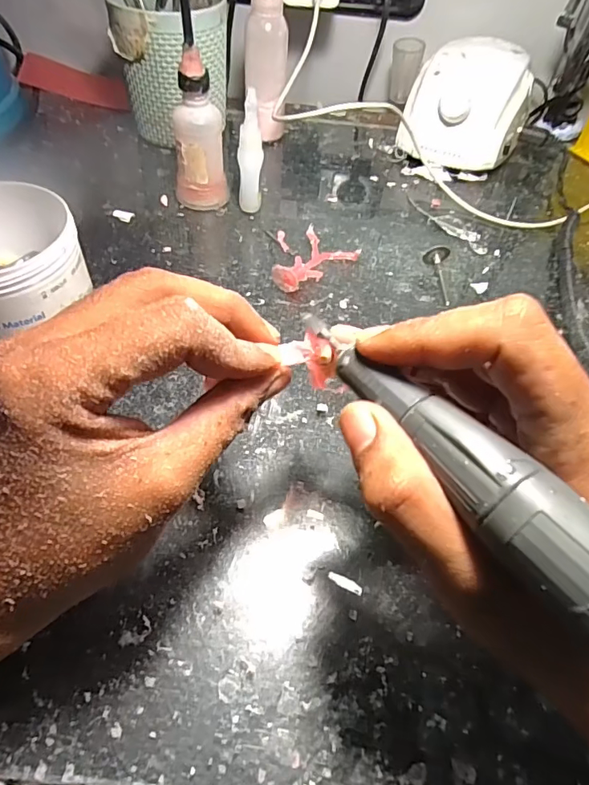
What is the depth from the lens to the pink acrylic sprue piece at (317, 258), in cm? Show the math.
Edge pixels: (282, 249), (360, 250)
Actual span across the line of sight ≈ 5.8 cm
Apparent span = √((360 - 282)² + (250 - 249)²) = 78 px
Focal length ≈ 490 px
Distance = focal length × actual span / apparent span = 490 × 5.8 / 78 = 36.4 cm
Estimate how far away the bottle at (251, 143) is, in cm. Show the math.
Edge pixels: (250, 87), (250, 214)
Actual span across the line of sight ≈ 9.9 cm
Apparent span = 214 - 87 = 127 px
Distance = focal length × actual span / apparent span = 490 × 9.9 / 127 = 38.2 cm
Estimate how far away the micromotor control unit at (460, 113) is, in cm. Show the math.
Edge pixels: (470, 36), (469, 173)
Actual span across the line of sight ≈ 13.0 cm
Apparent span = √((470 - 469)² + (173 - 36)²) = 137 px
Distance = focal length × actual span / apparent span = 490 × 13.0 / 137 = 46.5 cm
